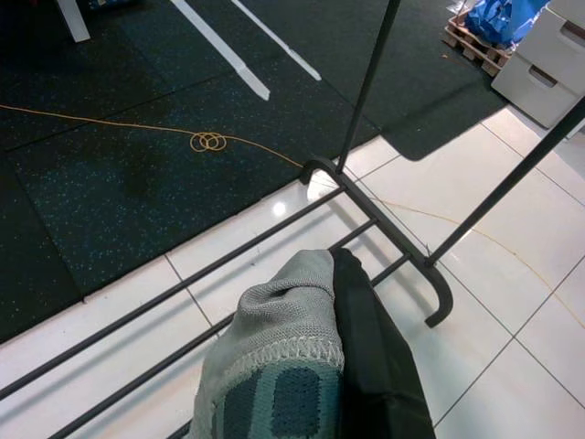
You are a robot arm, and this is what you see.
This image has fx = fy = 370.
The camera sees the surface at [248, 137] at a depth of one hundred two centimetres.
Comparing the surface at [21, 356] with the bunched grey knitted cloth @ [284, 365], the nearer to the camera is the bunched grey knitted cloth @ [284, 365].
The surface at [78, 370] lies at roughly sixty-seven centimetres from the camera.
The depth of the surface at [125, 198] is eighty-six centimetres.
